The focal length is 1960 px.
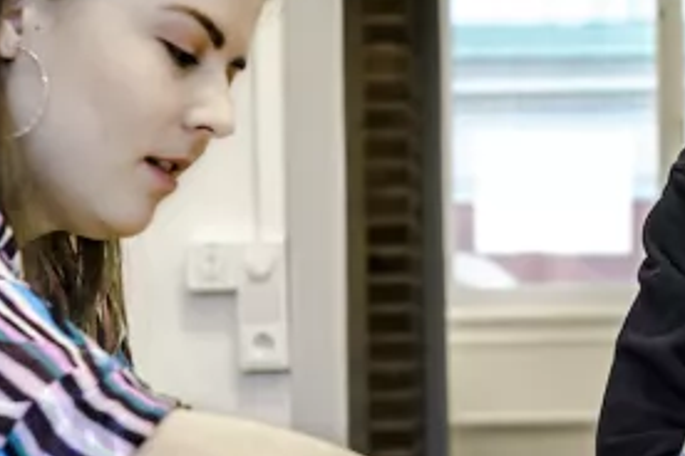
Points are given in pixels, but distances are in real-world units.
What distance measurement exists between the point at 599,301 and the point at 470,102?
989 millimetres

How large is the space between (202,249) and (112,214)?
2.18 m

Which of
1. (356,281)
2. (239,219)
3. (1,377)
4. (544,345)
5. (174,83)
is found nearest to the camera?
(1,377)

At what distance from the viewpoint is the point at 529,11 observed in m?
8.14

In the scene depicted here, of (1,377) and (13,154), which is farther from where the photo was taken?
(13,154)

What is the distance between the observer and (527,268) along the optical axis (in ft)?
26.5

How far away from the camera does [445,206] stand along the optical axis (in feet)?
25.2

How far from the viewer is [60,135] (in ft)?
4.11

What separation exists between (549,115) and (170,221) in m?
4.83

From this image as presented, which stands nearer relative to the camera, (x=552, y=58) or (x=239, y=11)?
(x=239, y=11)

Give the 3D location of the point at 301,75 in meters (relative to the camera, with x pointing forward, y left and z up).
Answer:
(3.56, 0.07, 0.27)

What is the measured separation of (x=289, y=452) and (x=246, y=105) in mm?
2515

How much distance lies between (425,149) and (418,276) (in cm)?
52

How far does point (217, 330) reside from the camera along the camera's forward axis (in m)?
3.45

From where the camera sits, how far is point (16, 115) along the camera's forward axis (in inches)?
49.6

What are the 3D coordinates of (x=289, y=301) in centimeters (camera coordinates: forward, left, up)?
(347, 9, -13)

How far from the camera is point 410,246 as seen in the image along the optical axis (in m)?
7.21

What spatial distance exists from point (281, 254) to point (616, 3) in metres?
4.93

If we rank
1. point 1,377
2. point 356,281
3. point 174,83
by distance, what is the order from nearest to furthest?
1. point 1,377
2. point 174,83
3. point 356,281

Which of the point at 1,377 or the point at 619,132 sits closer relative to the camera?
the point at 1,377

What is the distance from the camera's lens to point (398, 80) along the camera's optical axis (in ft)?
23.5

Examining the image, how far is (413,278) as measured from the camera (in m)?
7.23

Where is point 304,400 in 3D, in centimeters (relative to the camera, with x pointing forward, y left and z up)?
(350, 7, -31)
